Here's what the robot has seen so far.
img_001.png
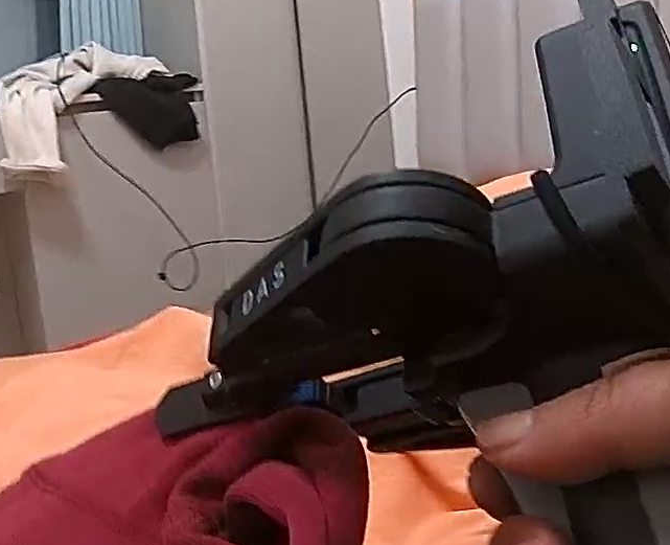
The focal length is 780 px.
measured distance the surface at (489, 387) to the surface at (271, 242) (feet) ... 5.8
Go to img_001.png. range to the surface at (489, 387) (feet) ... 0.6
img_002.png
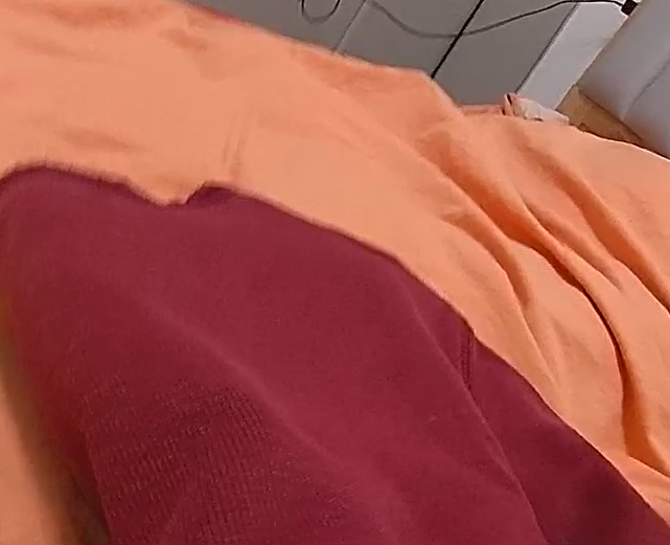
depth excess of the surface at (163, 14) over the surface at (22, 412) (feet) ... 1.2
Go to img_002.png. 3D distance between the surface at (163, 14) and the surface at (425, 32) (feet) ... 4.6
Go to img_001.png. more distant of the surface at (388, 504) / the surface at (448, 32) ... surface at (448, 32)
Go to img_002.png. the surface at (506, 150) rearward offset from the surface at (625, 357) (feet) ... 0.7
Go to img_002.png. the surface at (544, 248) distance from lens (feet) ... 1.6
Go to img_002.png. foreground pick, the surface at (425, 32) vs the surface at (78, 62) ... surface at (78, 62)
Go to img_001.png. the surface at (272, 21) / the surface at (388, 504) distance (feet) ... 5.6
